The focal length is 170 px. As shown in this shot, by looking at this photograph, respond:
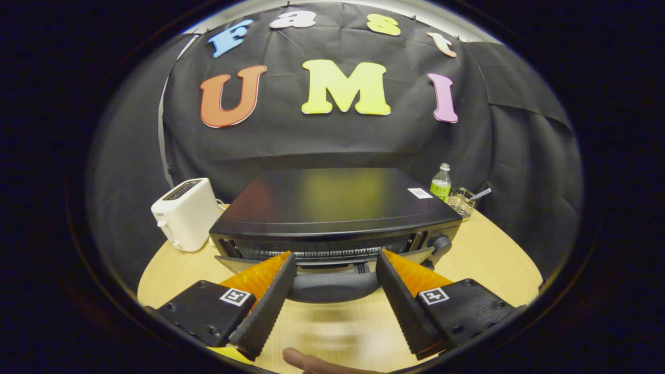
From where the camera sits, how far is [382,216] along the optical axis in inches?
7.36

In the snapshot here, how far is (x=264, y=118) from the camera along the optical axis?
20.21 inches

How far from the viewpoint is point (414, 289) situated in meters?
0.07

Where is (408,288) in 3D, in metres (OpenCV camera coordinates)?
(0.043, 0.068, 0.077)

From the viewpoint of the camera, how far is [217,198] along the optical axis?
571 millimetres

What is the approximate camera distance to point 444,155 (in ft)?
2.15

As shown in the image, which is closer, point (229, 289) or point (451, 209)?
point (229, 289)

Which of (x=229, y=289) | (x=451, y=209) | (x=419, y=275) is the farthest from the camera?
(x=451, y=209)

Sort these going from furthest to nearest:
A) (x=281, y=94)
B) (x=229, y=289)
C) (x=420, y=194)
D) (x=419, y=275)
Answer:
1. (x=281, y=94)
2. (x=420, y=194)
3. (x=419, y=275)
4. (x=229, y=289)

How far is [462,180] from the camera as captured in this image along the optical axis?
2.364 feet

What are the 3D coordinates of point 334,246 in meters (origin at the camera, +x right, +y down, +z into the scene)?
(-0.005, 0.128, 0.312)

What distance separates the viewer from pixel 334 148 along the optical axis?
0.59 meters

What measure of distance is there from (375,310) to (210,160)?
744 millimetres

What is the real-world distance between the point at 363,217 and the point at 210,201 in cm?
46.0

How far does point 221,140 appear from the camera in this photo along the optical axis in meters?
0.50

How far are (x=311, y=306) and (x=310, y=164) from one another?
506 millimetres

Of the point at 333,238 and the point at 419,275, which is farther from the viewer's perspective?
the point at 333,238

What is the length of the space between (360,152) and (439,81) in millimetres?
602

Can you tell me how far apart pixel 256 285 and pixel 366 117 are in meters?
0.64

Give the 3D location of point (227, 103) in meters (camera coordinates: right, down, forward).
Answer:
(-0.431, -0.387, 0.457)

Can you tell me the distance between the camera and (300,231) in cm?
15.9

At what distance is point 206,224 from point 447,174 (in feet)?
2.28

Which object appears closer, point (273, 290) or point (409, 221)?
point (273, 290)
